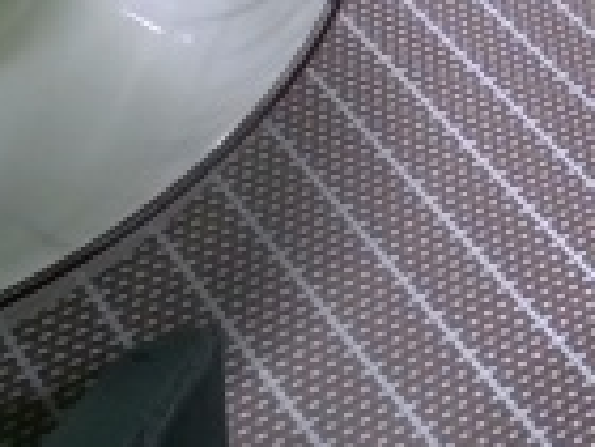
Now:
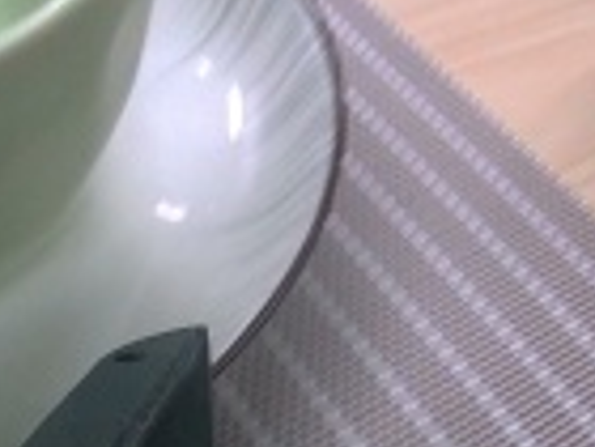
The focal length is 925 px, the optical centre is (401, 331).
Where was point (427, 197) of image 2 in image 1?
out of view
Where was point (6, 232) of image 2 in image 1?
out of view
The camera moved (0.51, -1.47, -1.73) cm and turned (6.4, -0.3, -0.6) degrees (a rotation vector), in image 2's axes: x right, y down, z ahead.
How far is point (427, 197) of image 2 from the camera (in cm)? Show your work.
Same point in image 1: out of view, so can't triangulate
Estimated depth ~ 19.7 cm
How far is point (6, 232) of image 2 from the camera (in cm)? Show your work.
Same point in image 1: out of view, so can't triangulate
Estimated depth ~ 13.2 cm
